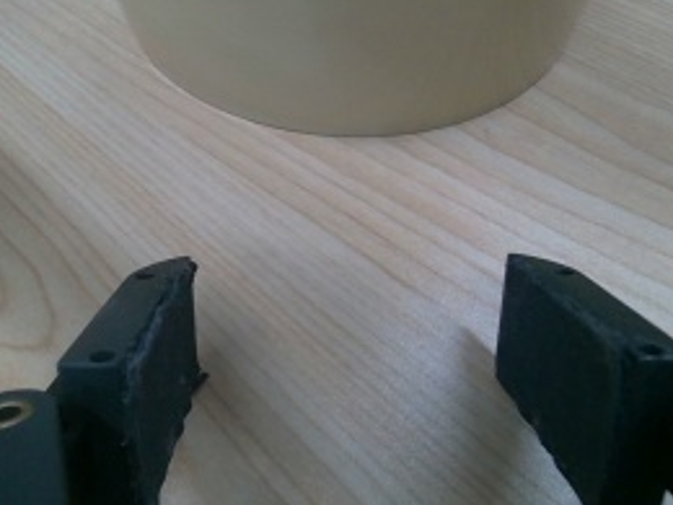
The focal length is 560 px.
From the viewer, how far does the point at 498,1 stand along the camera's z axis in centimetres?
11.7

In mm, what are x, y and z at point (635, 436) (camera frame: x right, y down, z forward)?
(35, 22, 68)

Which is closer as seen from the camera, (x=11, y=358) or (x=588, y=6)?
(x=11, y=358)

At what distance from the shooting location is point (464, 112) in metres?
0.139

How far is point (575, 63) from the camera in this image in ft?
0.511

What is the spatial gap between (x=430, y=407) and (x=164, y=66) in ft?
0.346

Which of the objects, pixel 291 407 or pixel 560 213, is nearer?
pixel 291 407

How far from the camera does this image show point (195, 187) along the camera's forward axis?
5.02 inches

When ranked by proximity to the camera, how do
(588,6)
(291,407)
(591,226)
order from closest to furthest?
(291,407), (591,226), (588,6)

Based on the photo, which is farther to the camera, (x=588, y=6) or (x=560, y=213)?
(x=588, y=6)

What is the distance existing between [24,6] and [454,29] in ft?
0.411

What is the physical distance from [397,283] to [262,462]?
0.044 meters

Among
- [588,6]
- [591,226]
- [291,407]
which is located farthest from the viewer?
[588,6]

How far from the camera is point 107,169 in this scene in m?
0.129

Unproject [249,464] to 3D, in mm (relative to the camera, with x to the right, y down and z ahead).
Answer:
(-15, 37, 97)

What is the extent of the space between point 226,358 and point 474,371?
0.156 ft

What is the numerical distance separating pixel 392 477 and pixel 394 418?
0.034 ft

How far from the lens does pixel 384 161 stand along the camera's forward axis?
0.134 m

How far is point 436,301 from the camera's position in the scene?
4.56 inches

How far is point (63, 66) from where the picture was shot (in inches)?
5.76

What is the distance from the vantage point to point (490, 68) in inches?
5.19

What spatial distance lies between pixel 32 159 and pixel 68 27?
0.049 meters

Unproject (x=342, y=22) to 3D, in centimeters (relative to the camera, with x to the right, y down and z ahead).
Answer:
(0.1, -4.6, 11.2)
